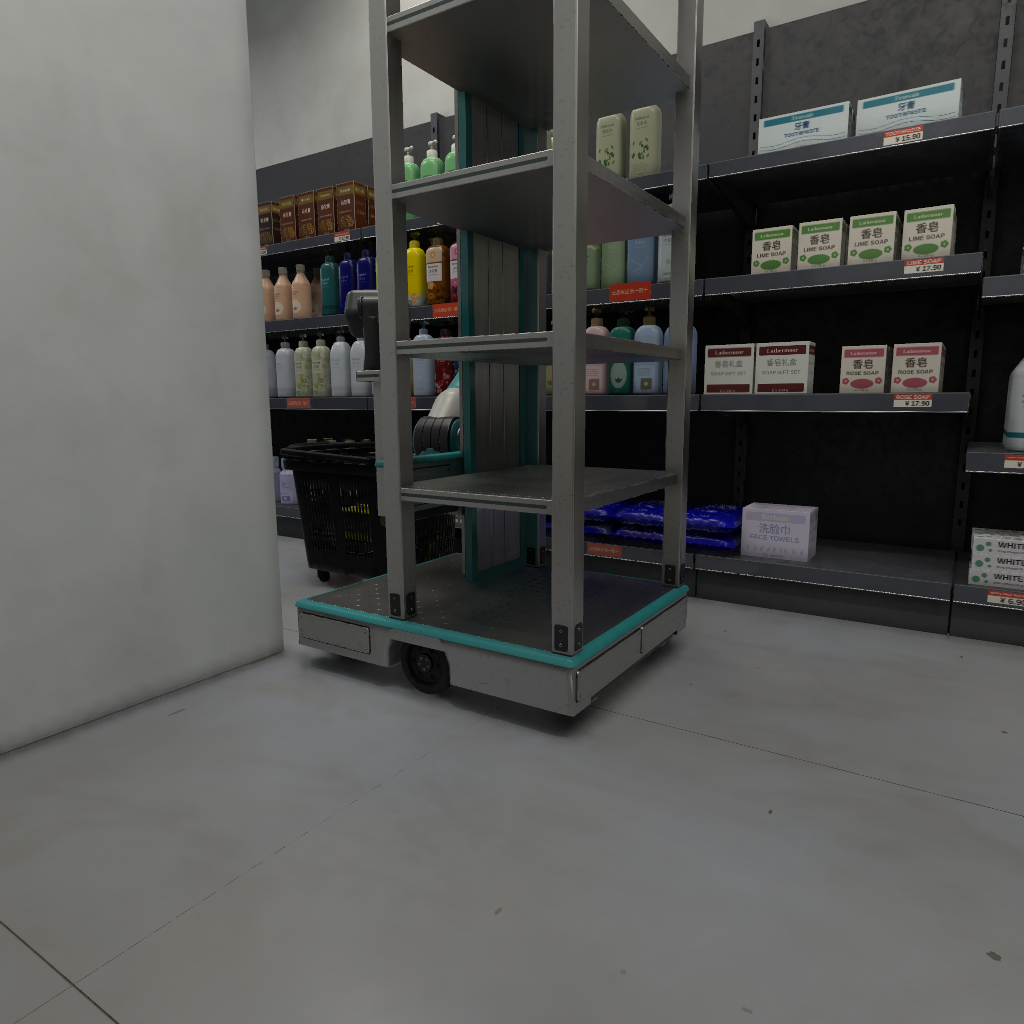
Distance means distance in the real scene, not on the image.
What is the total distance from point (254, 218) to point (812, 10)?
1.712 metres

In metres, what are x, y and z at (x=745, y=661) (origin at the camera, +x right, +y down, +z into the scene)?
(0.493, 0.316, 1.494)

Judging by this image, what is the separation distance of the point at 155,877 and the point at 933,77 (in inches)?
94.36

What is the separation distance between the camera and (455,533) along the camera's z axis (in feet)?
7.776

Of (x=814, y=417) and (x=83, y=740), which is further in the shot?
(x=814, y=417)

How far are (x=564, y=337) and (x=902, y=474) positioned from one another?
140.0cm

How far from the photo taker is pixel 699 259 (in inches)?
87.68

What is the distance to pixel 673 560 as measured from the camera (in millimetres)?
1536

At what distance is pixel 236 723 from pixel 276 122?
298.2cm

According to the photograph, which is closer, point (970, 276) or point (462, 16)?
point (462, 16)

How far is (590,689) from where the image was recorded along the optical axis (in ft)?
3.868

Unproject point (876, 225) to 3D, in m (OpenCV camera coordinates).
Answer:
(0.830, -0.653, 1.611)

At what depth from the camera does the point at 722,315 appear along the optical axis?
2212mm

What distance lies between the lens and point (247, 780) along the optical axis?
3.403 feet

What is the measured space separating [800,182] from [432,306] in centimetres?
112.5

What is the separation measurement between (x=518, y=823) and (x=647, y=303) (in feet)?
5.475

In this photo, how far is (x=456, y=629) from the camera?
127.4 cm

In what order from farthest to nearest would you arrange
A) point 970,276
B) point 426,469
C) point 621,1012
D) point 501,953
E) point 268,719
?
point 970,276, point 426,469, point 268,719, point 501,953, point 621,1012

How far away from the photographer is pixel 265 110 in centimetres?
324.3

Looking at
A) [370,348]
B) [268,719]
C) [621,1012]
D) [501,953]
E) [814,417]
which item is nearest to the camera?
[621,1012]

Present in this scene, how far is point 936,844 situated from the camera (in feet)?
2.887

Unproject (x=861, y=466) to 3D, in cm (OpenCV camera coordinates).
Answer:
(101.6, -13.2, 205.7)

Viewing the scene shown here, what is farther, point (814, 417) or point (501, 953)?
point (814, 417)
